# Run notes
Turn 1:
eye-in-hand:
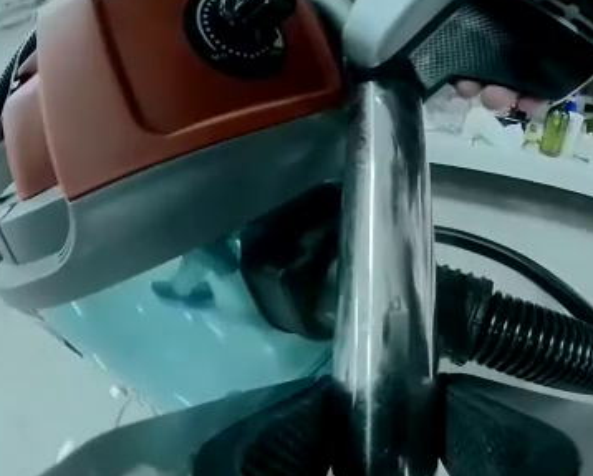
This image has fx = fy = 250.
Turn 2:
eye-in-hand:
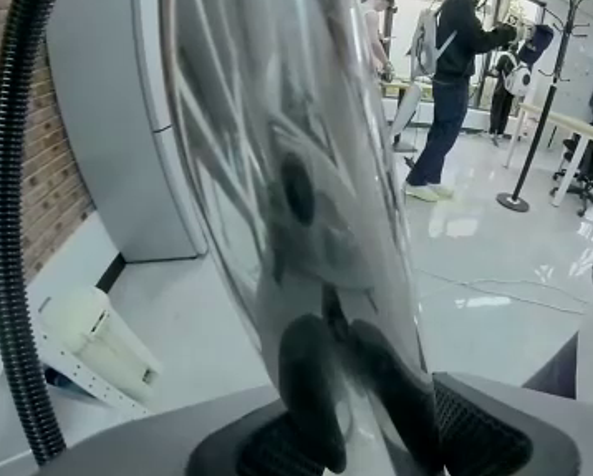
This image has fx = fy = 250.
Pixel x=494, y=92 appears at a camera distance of 83.9 inches.
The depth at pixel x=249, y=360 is 34.9 inches.
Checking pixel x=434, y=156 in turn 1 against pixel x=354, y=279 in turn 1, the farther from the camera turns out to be pixel x=434, y=156 in turn 1.
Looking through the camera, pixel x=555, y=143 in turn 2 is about 89.7 inches away.
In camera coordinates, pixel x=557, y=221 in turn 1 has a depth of 17.1 inches.
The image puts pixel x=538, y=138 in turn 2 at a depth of 43.3 inches.
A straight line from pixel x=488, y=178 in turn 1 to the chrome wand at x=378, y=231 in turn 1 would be 32.3 inches long.
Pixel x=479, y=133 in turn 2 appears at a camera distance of 108.8 inches.
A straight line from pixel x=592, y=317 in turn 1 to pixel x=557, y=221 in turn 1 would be 15.7 inches long.
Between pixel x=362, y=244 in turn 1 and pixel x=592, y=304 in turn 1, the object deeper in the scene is pixel x=592, y=304 in turn 1.
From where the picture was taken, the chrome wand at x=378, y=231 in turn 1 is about 3.5 inches away.
